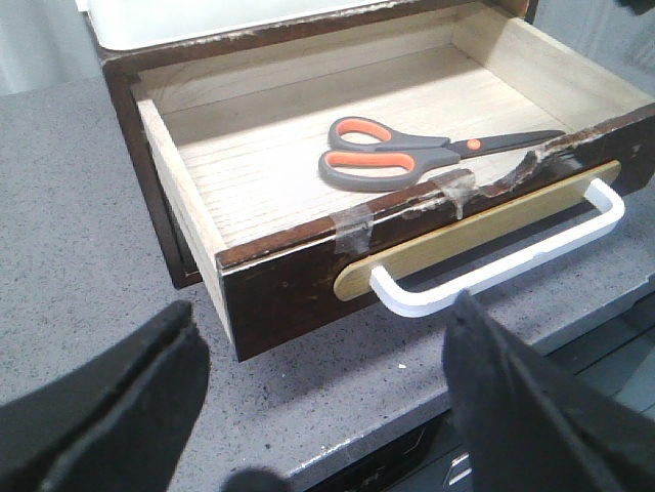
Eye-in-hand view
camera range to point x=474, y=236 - 28.1 centimeters
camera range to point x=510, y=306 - 41.6 centimeters
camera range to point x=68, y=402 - 7.1 centimeters
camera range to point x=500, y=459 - 8.7 centimeters
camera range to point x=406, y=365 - 38.0 centimeters
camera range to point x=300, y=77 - 42.8 centimeters
